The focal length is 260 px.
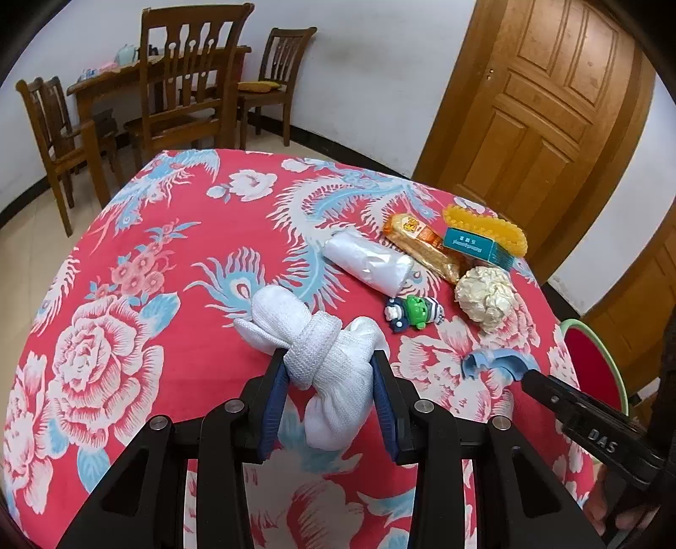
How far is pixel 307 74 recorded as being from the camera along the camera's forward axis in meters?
1.318

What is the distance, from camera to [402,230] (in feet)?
0.796

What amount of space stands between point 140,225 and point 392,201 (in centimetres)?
29.5

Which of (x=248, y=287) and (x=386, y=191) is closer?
(x=248, y=287)

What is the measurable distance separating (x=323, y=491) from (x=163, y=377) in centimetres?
11.8

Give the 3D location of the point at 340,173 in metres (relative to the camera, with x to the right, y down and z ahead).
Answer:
(0.011, -0.160, 0.336)

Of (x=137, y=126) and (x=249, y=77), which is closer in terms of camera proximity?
(x=137, y=126)

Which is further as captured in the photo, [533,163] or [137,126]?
[533,163]

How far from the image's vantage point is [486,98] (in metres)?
0.963

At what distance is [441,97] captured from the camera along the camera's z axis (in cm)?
98.6

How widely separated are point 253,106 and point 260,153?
130.1 cm

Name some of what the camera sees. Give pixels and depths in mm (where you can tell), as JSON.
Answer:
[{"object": "wrapped snack bar", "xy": [423, 245], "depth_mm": 238}, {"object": "door", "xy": [541, 97]}, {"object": "folded clear plastic bag", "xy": [368, 262]}, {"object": "green toy keychain", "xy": [414, 313], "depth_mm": 186}, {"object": "red floral tablecloth", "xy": [169, 338], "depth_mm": 149}, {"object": "knotted white cloth", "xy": [321, 346], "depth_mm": 105}]

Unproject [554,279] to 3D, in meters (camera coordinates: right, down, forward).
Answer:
(1.234, -0.052, 1.061)

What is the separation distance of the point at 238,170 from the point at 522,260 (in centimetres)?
41.9

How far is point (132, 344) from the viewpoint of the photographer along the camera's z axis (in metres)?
0.137

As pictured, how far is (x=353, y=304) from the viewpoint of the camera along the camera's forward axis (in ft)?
0.653

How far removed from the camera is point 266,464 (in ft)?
0.383

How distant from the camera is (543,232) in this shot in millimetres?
1152
